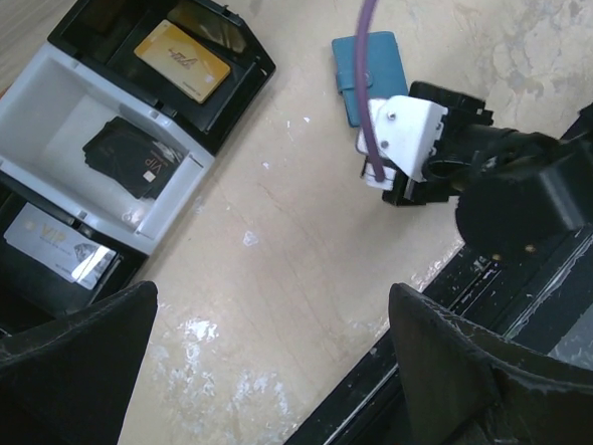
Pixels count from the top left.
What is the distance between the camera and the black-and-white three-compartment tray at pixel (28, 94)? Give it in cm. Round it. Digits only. 37
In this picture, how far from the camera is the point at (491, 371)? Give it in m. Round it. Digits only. 0.07
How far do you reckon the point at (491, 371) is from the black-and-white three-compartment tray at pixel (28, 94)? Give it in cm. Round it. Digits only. 44
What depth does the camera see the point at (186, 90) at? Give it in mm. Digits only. 434
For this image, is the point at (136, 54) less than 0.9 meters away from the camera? yes
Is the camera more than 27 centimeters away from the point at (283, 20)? yes
